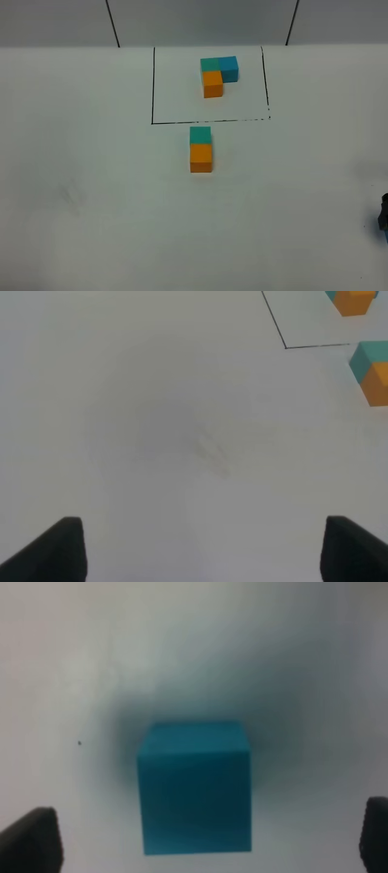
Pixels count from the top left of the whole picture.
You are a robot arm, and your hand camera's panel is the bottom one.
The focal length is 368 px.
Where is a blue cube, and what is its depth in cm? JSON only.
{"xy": [195, 787], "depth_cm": 12.6}
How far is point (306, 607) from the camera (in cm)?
14.0
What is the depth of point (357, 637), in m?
0.143
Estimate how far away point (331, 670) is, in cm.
14.7
